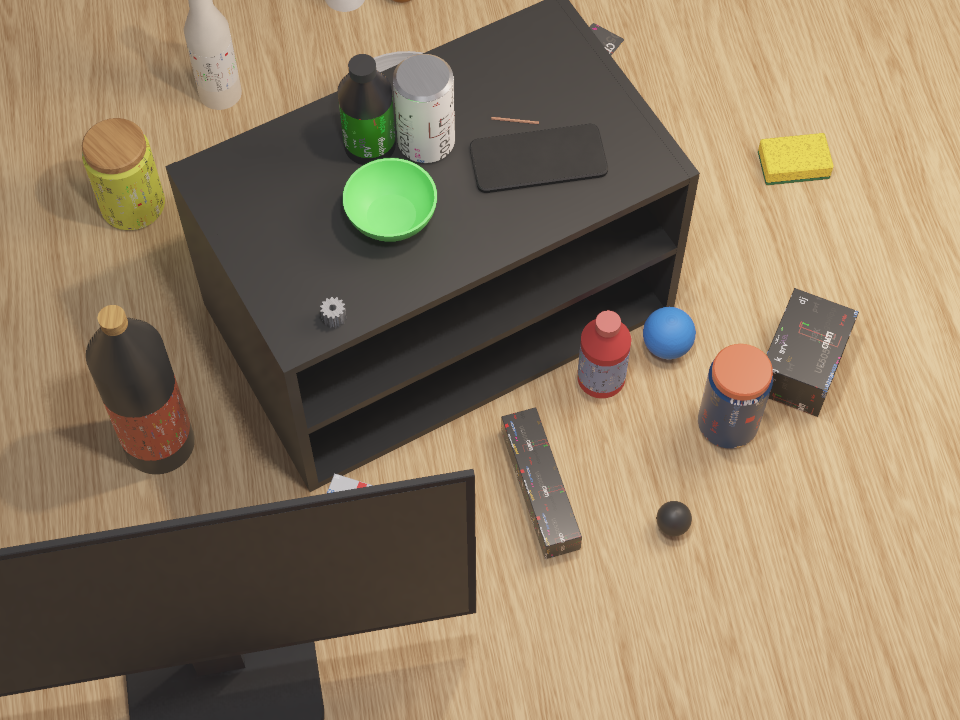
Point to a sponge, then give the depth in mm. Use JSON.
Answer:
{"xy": [795, 159], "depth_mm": 2291}

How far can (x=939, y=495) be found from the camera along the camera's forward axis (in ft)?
6.840

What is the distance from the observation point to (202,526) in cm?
158.9

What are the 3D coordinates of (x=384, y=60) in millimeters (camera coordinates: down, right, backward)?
(-411, -131, -2336)

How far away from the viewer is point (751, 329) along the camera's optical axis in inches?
86.54

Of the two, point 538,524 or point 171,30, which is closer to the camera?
point 538,524

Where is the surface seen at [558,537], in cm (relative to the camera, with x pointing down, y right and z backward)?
(21.0, 9.3, -201.6)

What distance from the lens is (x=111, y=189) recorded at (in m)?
2.184

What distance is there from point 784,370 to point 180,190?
759mm

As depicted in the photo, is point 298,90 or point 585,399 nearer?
point 585,399

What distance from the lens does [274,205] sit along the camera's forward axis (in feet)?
6.304

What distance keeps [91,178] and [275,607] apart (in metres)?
0.688

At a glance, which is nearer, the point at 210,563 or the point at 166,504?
the point at 210,563

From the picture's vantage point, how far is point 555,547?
2021 millimetres

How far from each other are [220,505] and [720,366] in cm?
62.8

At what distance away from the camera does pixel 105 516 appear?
2.074m

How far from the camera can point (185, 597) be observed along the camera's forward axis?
173.0cm

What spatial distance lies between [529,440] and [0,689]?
676mm
